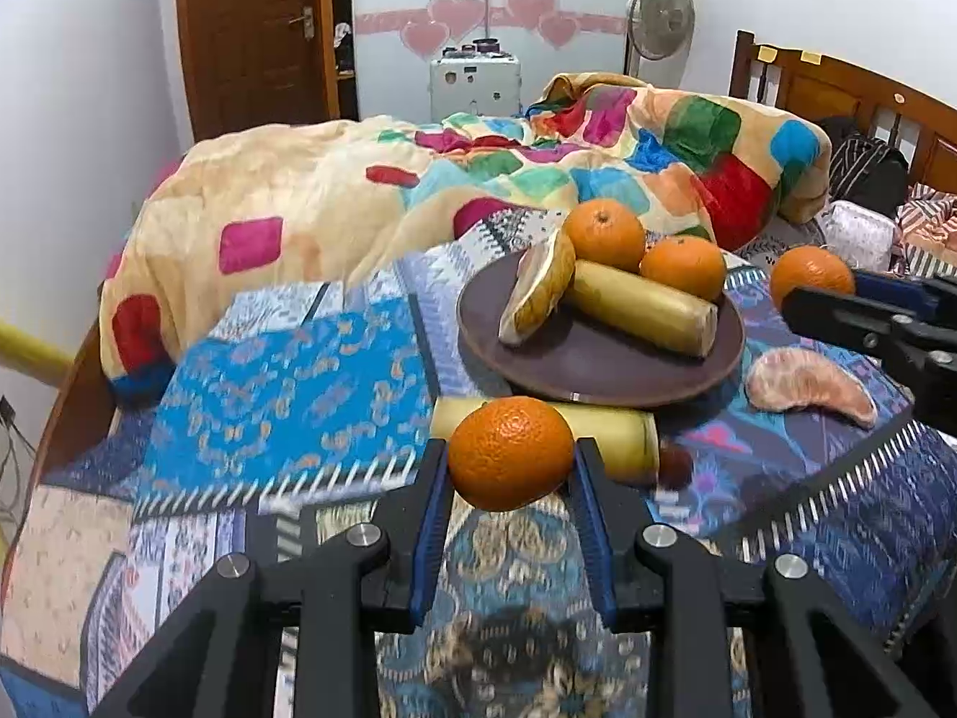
Horizontal position check: is the dark round plate at (x=574, y=360) right or left of the wooden headboard at (x=842, y=84) in the image? left
Please say whether the orange at (x=510, y=452) is too wide for gripper fingers that open to 2 centimeters. (Y/N) Y.
Taking the wooden headboard at (x=842, y=84) as reference, does the orange at (x=510, y=452) lie to the right or left of it in the picture? left
